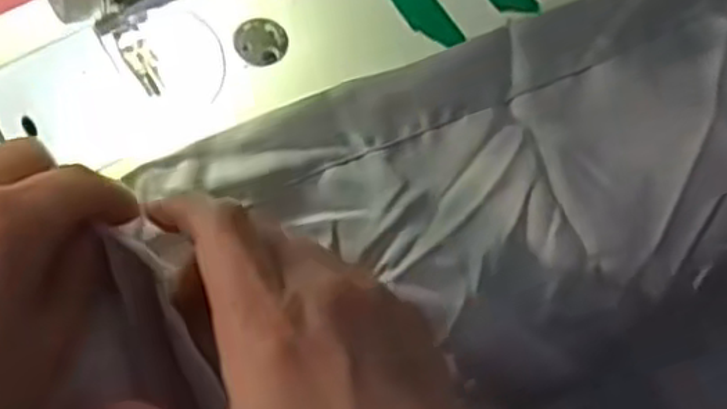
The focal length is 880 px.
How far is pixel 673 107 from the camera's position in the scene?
379 mm

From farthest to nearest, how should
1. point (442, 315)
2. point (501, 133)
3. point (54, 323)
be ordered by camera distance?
point (501, 133) > point (442, 315) > point (54, 323)

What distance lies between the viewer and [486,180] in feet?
1.169

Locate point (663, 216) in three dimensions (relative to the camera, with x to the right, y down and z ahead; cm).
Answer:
(12.2, 0.5, 36.8)

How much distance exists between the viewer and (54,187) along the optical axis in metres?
0.252

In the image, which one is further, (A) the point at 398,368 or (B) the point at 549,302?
(B) the point at 549,302

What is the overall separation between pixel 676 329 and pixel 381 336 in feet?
1.003

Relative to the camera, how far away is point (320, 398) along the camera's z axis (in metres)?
0.245

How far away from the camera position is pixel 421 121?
36.1 centimetres

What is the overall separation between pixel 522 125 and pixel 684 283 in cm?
9.6

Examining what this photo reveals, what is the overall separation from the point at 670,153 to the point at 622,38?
0.054 m

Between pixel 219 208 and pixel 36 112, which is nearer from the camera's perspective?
pixel 219 208

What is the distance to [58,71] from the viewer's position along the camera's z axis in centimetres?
37.1

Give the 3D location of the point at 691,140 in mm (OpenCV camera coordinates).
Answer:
(136, -27, 375)

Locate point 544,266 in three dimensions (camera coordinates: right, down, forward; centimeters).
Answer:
(7.1, 2.4, 35.1)

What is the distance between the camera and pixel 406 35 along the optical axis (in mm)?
388

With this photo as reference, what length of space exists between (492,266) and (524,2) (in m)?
0.130

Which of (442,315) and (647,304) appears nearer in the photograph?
(442,315)

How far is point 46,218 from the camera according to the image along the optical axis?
0.247 metres

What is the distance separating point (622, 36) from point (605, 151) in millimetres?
53

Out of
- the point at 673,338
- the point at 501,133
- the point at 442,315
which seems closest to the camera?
the point at 442,315

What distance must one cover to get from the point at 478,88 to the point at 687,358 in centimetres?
24.4

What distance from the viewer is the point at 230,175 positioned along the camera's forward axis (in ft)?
1.090
